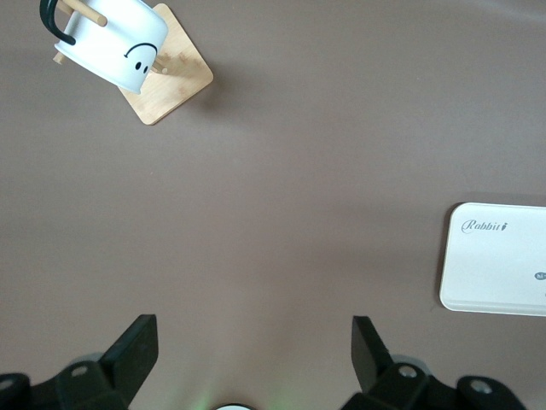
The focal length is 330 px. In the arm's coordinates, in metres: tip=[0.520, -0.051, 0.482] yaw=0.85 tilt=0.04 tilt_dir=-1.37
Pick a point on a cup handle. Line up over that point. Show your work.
Cup handle: pixel (54, 29)
Where the gripper would land: (276, 210)
Error right in the picture: about -0.205 m
Error up in the picture: about 0.219 m
Picture right, in the arm's axes = (cos(yaw), sin(yaw)) = (cos(0.85), sin(0.85)) = (0.660, 0.751)
Picture up, in the arm's axes = (-sin(yaw), cos(yaw)) = (-0.751, 0.660)
Move = error right * picture right + error up * picture up = -0.205 * (0.660, 0.751) + 0.219 * (-0.751, 0.660) = (-0.300, -0.009) m
New position = tip + move = (0.520, -0.051) + (-0.300, -0.009) = (0.220, -0.060) m
Distance to move = sqrt((-0.300)^2 + (-0.009)^2) = 0.300 m
Already lined up (within 0.02 m)? 0.300 >= 0.02, so no
